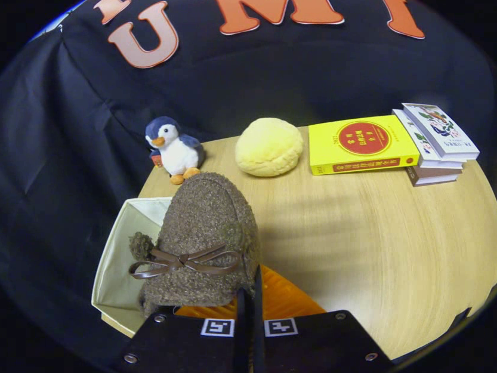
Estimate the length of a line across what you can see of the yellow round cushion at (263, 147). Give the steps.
Actual size: about 15.2 cm
Edges: (235, 147), (302, 147)
Size in pixels = 302 - 235 = 67 px
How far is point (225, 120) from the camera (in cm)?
70.4
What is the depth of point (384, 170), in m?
0.384
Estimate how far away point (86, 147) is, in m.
0.641
